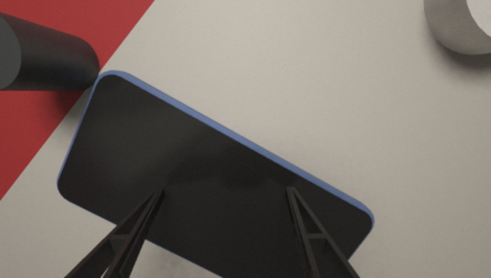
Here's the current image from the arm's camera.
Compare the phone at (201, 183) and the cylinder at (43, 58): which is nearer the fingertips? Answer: The phone.
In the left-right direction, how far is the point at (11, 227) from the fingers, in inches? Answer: Left 4.8 inches.
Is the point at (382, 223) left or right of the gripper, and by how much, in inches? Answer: Right 3.2 inches.
